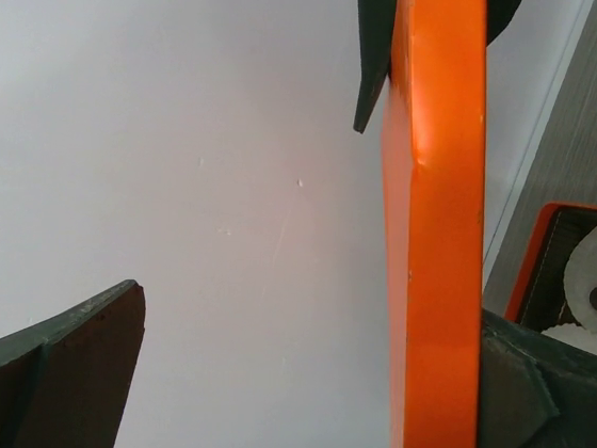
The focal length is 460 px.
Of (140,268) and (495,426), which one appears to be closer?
(495,426)

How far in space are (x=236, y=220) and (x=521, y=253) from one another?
0.979 ft

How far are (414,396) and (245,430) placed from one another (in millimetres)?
463

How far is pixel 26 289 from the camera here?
0.425 m

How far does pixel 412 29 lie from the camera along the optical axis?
0.093 meters

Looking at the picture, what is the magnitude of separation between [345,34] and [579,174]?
0.261 m

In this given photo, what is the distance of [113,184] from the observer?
0.427 m

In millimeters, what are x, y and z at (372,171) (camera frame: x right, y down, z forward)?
(77, -55, 485)

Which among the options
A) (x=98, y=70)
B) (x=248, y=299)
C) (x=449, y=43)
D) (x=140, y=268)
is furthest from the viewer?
(x=248, y=299)

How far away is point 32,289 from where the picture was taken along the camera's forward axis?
426 millimetres

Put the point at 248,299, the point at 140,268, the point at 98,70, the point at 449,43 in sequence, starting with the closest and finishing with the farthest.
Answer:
the point at 449,43
the point at 98,70
the point at 140,268
the point at 248,299

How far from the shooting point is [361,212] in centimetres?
49.1

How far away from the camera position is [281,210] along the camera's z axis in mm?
469

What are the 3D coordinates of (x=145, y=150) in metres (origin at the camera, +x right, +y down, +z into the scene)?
(-0.143, -0.068, 0.428)

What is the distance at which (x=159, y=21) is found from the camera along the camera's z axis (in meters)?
0.411

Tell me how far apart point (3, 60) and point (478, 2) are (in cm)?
42.5

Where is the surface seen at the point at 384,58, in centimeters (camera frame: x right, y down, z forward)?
(3.9, -7.6, 21.4)

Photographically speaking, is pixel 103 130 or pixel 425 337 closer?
pixel 425 337

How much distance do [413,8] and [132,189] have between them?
15.11 inches

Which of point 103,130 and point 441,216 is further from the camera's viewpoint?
point 103,130

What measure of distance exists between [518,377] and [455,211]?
0.109 ft

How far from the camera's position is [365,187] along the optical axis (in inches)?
19.14

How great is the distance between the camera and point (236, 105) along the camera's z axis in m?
0.438
